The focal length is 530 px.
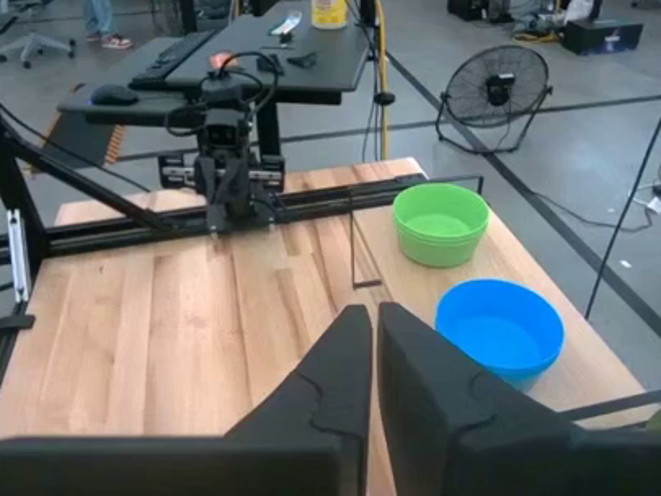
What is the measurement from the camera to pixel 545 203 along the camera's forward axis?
2488 mm

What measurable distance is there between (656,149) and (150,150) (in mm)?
2836

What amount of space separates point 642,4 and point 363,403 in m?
6.031

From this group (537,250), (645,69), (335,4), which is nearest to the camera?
(335,4)

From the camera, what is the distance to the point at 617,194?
8.327ft

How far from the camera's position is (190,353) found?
74.9cm

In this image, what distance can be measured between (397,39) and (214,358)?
433.1 centimetres

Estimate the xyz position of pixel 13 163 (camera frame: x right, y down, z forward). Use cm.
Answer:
(-49.4, -13.1, 81.2)

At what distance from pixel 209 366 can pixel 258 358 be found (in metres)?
0.068

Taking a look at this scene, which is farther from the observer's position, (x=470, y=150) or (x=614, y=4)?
(x=614, y=4)

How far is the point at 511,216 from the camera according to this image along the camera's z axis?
2411 mm

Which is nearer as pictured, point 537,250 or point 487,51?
point 537,250

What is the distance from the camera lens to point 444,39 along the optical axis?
447.5 cm

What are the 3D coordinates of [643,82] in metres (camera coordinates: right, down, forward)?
(2.165, -1.145, 3.624)

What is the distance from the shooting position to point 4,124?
77.9cm

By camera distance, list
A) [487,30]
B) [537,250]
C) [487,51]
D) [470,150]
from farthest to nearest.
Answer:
[487,30], [470,150], [487,51], [537,250]

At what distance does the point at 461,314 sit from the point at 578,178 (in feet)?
7.898

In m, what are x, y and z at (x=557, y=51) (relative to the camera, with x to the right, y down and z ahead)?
(1.800, -1.560, 4.156)

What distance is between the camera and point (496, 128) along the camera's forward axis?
307.8cm

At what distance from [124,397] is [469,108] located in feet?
8.585

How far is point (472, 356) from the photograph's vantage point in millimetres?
525

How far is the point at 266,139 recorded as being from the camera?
6.051ft
